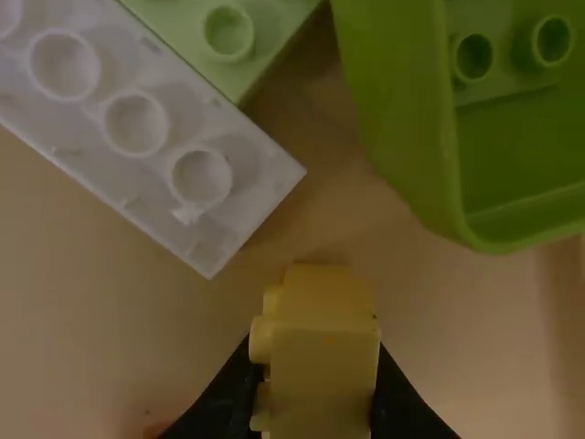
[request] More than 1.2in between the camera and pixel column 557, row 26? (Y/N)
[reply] Y
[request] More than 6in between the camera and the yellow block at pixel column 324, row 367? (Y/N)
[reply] N
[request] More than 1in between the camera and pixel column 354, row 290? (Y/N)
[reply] Y
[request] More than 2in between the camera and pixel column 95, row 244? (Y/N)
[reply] Y
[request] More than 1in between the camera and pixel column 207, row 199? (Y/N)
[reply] Y
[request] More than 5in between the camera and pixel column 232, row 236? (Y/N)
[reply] N
